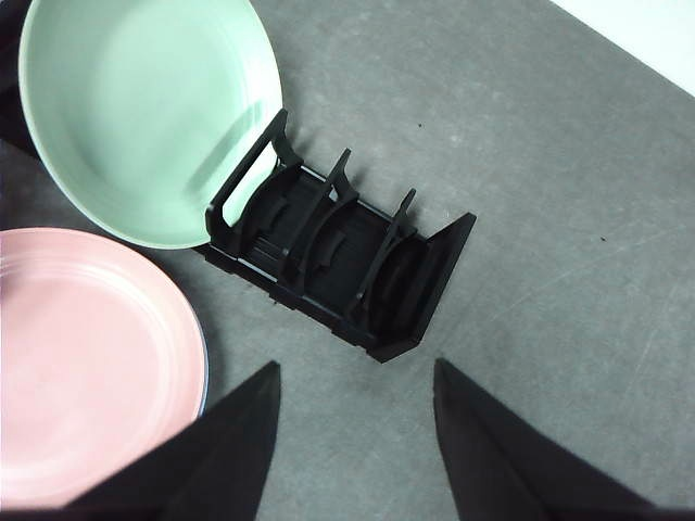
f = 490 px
Which of the two, the spot at pixel [235, 269] or the spot at pixel [586, 207], is further from the camera? Tell me briefly. The spot at pixel [586, 207], I'd say.
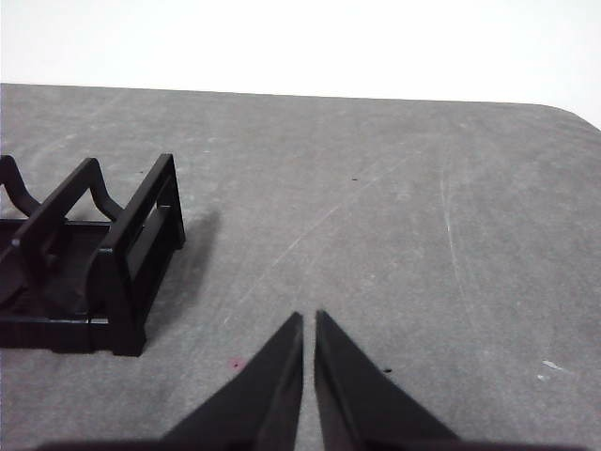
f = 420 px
Which of the two, the spot at pixel [495, 232] or the spot at pixel [56, 394], is further from the camera? Tell me briefly. The spot at pixel [495, 232], I'd say.
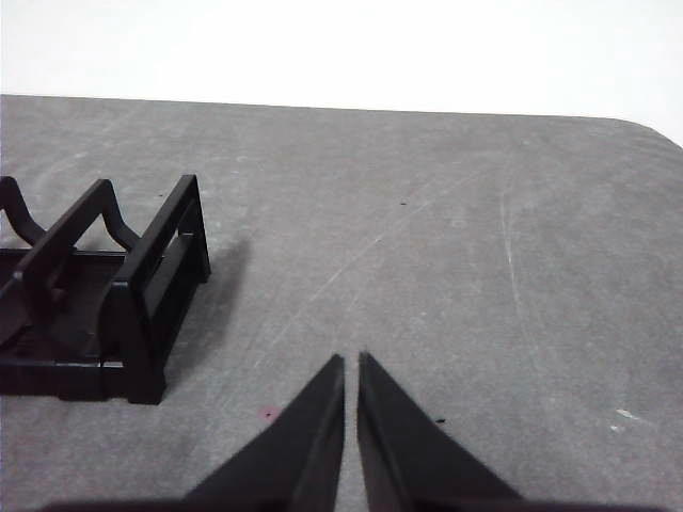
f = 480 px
Which of the two, the spot at pixel [511, 304] or the spot at pixel [651, 258], is further from the camera? Tell me briefly. The spot at pixel [651, 258], I'd say.
